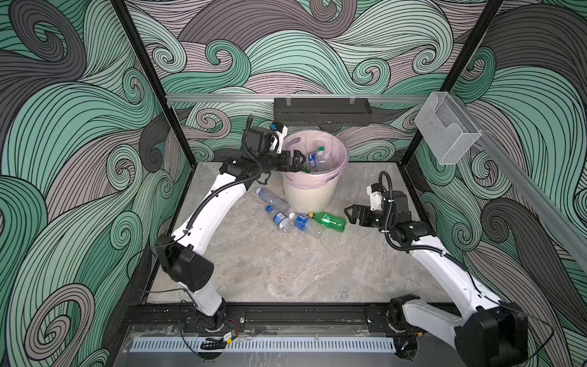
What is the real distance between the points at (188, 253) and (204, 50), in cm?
76.3
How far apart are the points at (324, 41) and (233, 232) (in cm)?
84.3
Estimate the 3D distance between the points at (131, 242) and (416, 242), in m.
0.92
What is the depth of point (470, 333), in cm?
40.3
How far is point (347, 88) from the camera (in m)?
0.95
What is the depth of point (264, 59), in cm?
86.4
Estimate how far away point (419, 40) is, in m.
0.81
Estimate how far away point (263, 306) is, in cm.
79.1
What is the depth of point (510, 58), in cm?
68.4
